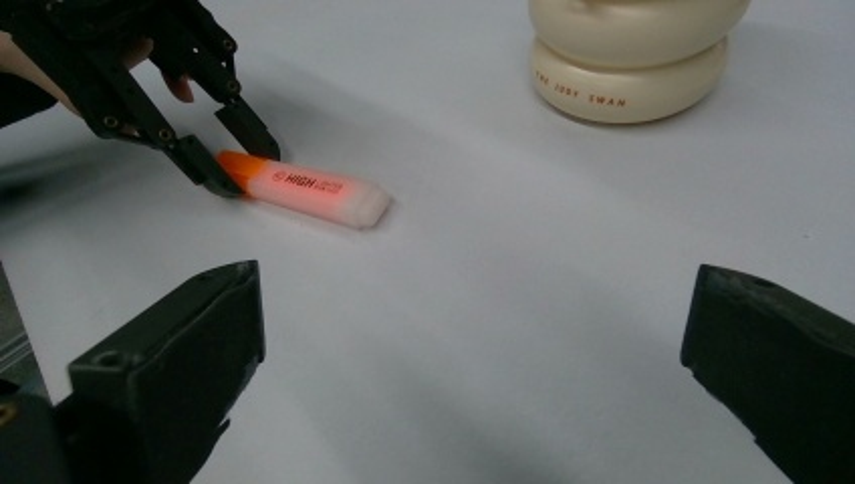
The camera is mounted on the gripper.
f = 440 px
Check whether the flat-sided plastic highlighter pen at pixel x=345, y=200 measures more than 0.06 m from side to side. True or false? False
